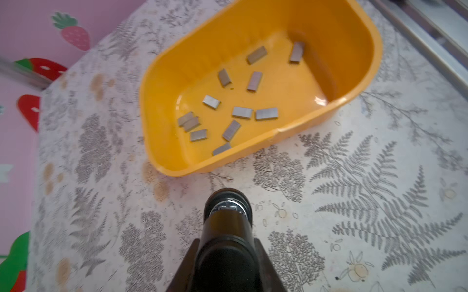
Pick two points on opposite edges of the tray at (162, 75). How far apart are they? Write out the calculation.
Actual span: about 24.7 cm
Edge pixels: (142, 123), (370, 19)
Span in the image = sqrt((370 - 142)^2 + (123 - 19)^2) = 251 px
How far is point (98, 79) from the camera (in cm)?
39.0
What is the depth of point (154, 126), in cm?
21.8
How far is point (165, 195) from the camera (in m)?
0.25
